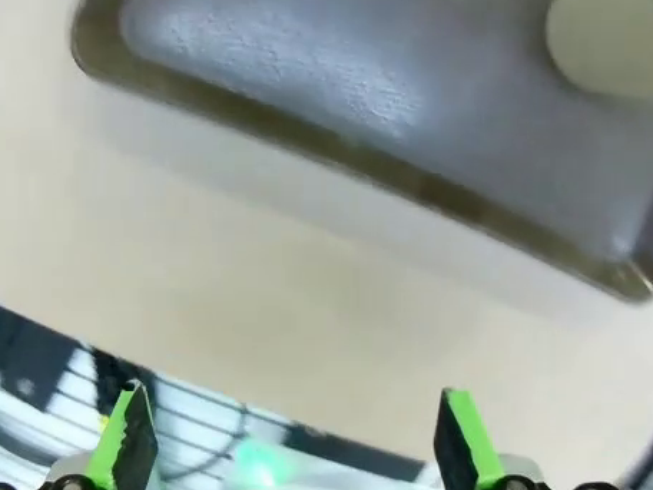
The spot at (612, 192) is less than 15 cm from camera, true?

No.

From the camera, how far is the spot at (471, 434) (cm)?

Roughly 11.0 cm.

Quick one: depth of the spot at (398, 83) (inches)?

Roughly 10.6 in.

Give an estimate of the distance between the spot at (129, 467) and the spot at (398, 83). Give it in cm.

Roughly 22.9 cm.

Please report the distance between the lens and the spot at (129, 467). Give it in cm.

Roughly 10.8 cm.

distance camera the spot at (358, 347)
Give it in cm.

Roughly 31.2 cm.

